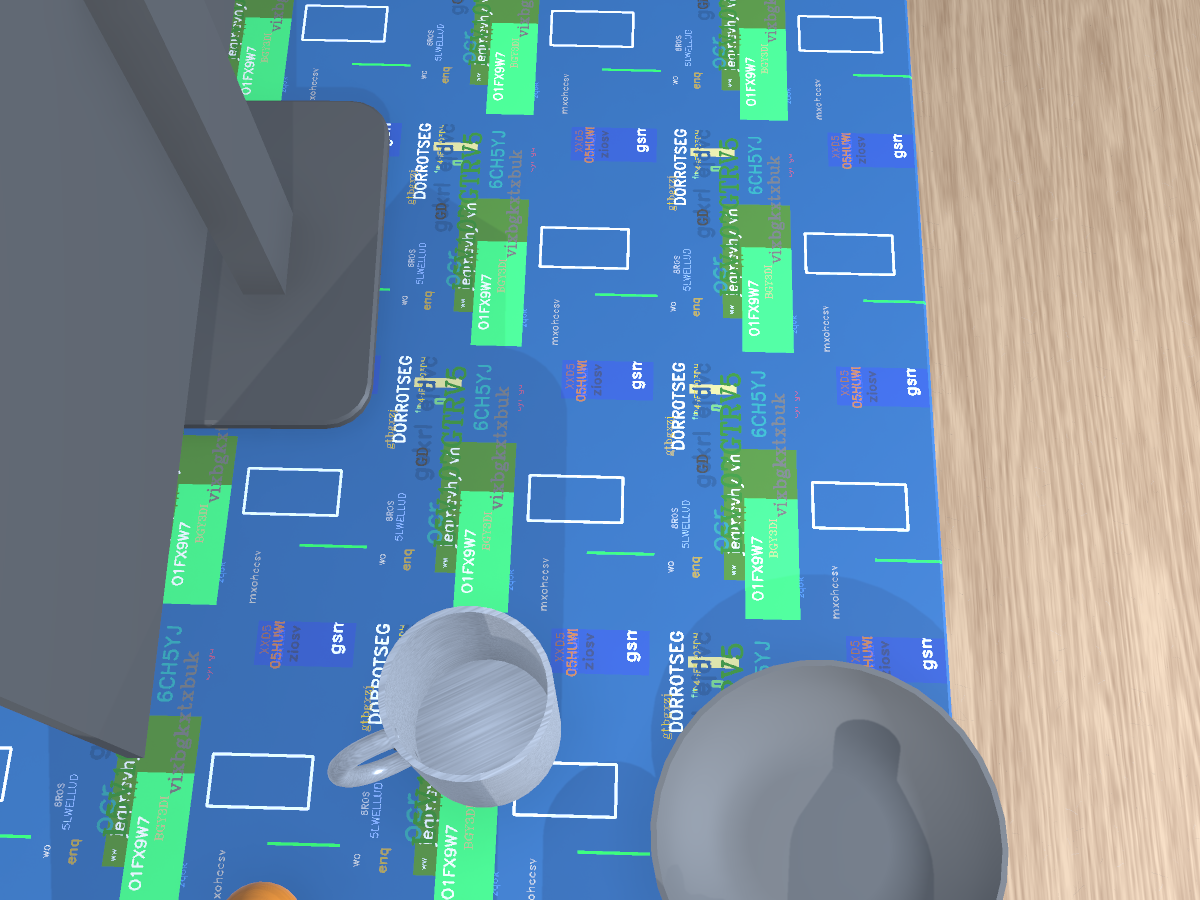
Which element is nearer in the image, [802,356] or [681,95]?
[802,356]

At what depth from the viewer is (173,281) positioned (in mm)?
680

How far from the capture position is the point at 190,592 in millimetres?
752

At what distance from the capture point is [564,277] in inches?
32.30

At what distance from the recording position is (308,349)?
31.22 inches

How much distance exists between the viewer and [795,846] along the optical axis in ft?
2.30

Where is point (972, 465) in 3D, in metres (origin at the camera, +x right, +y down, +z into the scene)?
(0.421, 0.018, 1.532)

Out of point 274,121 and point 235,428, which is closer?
point 235,428

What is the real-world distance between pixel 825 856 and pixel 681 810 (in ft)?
0.26

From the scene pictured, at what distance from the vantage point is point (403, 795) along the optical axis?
714 mm

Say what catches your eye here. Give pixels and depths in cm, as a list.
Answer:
- monitor (119, 312): 60.4 cm

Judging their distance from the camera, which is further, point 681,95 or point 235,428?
point 681,95

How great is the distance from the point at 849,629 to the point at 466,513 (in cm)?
22.3

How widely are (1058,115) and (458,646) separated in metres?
1.30

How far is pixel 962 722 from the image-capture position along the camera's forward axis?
143.1cm

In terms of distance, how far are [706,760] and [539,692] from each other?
9.7cm

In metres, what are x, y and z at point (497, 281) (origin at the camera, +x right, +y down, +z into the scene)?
(-0.062, -0.102, 0.820)

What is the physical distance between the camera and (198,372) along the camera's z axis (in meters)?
0.79
